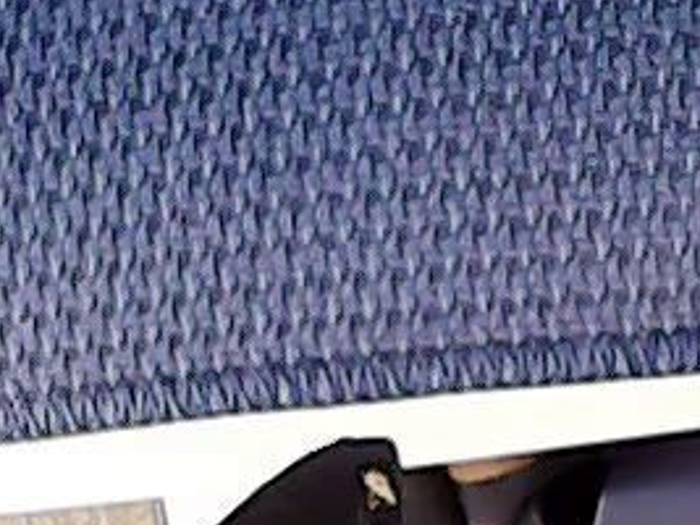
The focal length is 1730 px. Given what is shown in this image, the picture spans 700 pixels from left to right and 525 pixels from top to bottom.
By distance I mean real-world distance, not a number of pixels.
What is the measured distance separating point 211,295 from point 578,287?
0.178 feet

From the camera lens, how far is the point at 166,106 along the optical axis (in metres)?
0.26

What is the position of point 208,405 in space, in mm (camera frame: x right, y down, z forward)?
(-21, 21, 263)

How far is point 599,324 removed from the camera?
0.25m

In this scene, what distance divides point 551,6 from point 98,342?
8.4cm

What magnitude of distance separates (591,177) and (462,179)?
0.02m

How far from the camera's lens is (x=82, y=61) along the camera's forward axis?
10.07 inches

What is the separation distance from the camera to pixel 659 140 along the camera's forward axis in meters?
0.25

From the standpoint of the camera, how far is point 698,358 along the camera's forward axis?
252 mm

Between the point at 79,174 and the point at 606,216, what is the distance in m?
0.08

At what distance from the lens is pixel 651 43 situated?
0.24 meters

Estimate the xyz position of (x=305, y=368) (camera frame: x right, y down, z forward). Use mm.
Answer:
(-7, 16, 260)

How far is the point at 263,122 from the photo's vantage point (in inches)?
9.98

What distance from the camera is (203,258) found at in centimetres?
25.8

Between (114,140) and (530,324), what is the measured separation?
67 mm

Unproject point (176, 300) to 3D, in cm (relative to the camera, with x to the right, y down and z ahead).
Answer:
(-2.6, 0.6, 26.0)

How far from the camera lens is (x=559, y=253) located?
25.1 centimetres

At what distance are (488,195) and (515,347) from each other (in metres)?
0.02
